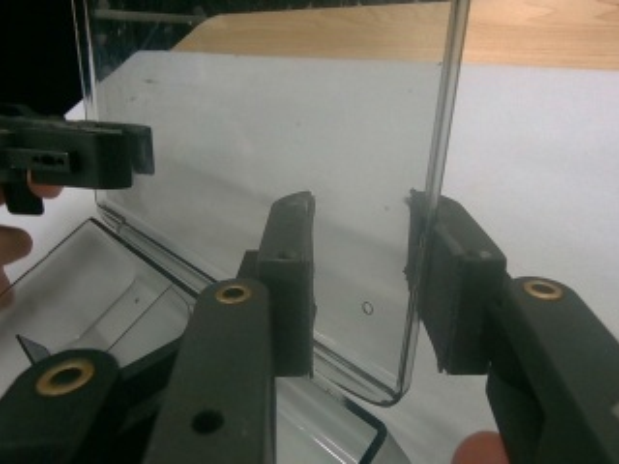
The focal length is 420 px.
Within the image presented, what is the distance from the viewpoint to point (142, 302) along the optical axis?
223mm

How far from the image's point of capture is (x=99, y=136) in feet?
0.563

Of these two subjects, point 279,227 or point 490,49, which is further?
point 490,49

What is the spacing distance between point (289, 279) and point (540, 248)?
0.113 m

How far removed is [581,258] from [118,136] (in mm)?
182

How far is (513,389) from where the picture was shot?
6.9cm

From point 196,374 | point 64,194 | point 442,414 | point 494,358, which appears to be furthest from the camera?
point 64,194

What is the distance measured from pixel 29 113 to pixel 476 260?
0.244 meters

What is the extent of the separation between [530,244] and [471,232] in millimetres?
84

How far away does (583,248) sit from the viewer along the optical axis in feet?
0.463

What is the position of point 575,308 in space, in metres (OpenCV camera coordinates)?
(0.043, 0.012, 0.066)

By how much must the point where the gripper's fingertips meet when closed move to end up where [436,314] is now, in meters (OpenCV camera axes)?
(0.011, 0.010, -0.027)

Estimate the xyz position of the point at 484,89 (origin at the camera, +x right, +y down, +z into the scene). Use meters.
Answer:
(0.090, -0.073, 0.211)

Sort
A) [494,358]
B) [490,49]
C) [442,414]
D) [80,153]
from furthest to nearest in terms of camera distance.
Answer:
[490,49] → [80,153] → [442,414] → [494,358]

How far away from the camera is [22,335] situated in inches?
7.97

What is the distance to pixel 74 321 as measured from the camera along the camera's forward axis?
21.9 centimetres

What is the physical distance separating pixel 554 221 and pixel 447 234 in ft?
0.313

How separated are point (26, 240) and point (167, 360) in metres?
0.219

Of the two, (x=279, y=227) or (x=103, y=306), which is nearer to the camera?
(x=279, y=227)

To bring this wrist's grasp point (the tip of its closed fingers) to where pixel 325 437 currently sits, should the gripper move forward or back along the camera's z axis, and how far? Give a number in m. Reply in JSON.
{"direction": "forward", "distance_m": 0.029}

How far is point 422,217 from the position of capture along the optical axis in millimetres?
87

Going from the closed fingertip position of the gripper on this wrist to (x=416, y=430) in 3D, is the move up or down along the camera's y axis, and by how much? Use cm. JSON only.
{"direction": "down", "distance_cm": 5.6}

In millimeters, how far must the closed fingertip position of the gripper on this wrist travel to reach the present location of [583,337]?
59

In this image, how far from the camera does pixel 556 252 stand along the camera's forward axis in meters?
0.144

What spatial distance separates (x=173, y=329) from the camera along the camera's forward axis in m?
0.189

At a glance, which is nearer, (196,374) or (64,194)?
(196,374)

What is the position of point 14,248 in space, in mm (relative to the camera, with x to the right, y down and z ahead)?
(-160, 9, 236)
